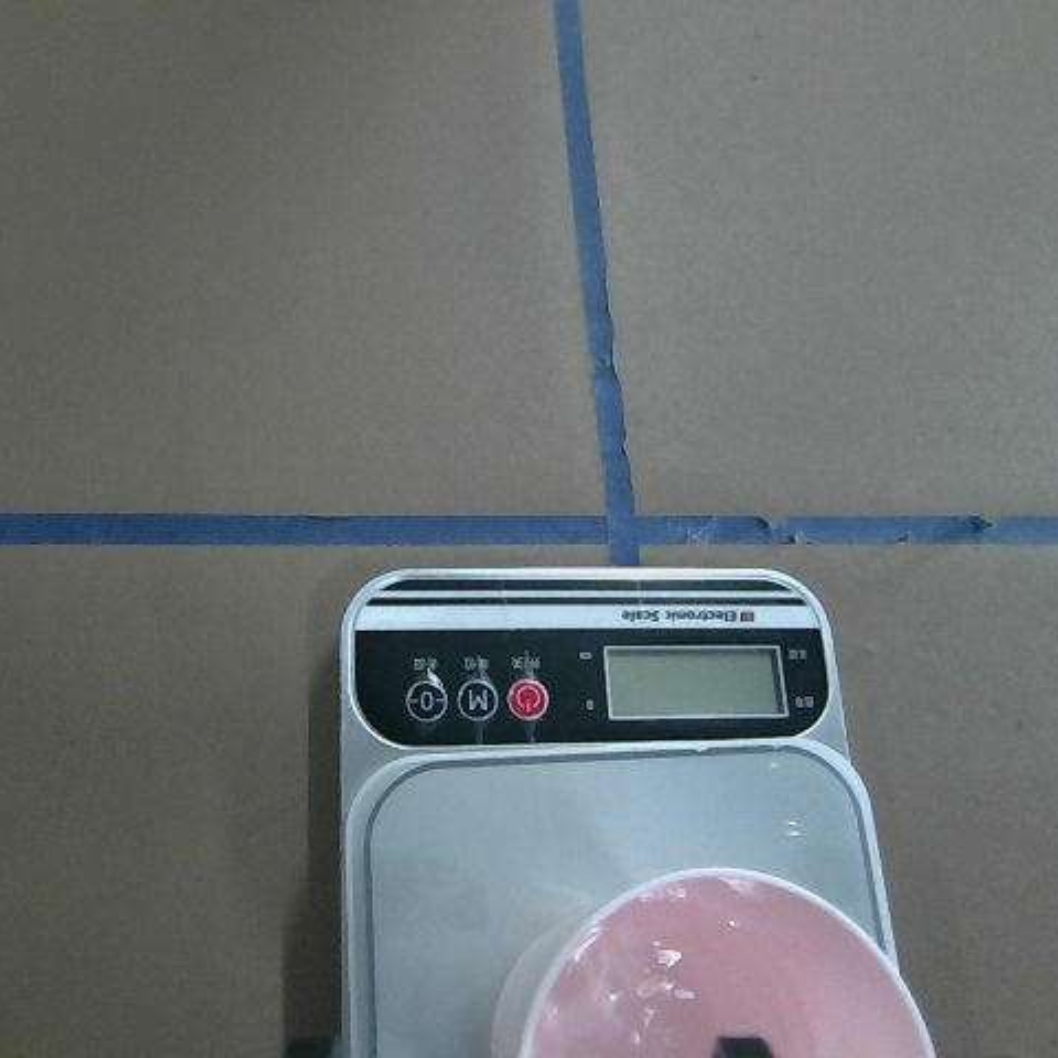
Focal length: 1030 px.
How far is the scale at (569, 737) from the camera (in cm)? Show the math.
Actual size ≈ 14.3 cm
Opposite edges: (344, 813), (869, 813)
Size in the image = 869 − 344 = 525 px
Depth = focal length × actual size / size in the image = 1030 × 14.3 / 525 = 28.1 cm
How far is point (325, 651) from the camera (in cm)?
31.2
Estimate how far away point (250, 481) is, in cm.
32.5
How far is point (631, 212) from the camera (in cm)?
37.5
